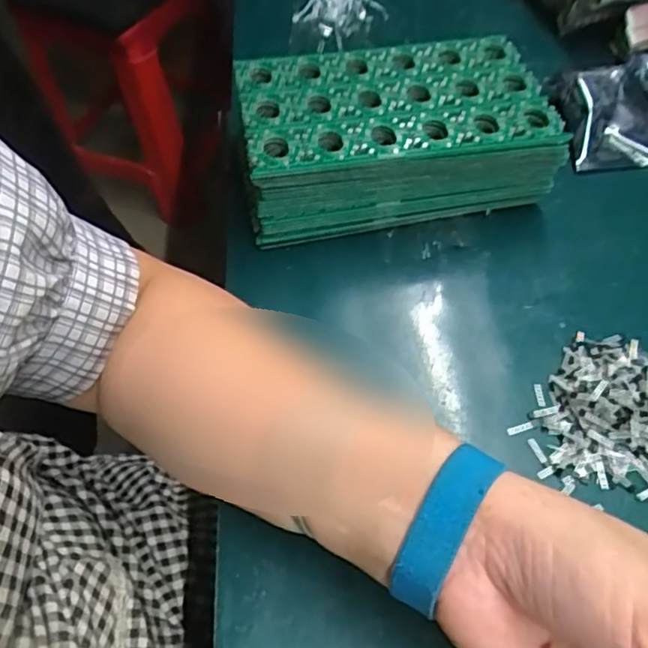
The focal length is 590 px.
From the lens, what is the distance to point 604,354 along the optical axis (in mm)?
350

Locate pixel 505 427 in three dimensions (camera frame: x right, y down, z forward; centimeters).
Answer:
(10.1, 5.8, 33.1)

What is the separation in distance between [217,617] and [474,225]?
0.305 m

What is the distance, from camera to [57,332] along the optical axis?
272 millimetres

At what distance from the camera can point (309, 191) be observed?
377 mm

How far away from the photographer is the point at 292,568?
28.4cm

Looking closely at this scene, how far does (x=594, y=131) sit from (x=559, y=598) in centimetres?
41.0

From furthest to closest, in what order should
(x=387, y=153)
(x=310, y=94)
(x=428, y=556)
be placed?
(x=310, y=94) > (x=387, y=153) > (x=428, y=556)

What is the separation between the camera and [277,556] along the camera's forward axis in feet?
0.946

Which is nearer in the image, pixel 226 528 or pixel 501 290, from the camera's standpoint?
pixel 226 528

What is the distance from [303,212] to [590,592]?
0.278 meters

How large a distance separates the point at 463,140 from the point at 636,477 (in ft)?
0.732

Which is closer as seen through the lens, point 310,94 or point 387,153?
point 387,153

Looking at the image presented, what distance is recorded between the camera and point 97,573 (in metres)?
0.337

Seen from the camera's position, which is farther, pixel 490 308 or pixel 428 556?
pixel 490 308

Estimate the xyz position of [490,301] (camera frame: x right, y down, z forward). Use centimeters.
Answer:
(10.8, -1.4, 38.4)

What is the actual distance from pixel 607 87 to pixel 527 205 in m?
0.175

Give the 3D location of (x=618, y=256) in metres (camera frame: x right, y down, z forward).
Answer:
(0.204, -0.047, 0.410)

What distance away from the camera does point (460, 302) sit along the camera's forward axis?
0.384 metres

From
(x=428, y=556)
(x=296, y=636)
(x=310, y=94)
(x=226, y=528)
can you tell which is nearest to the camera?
(x=428, y=556)

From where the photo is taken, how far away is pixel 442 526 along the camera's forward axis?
0.210m

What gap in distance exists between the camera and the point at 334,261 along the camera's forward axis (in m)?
0.405

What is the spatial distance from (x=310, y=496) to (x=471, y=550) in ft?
0.215
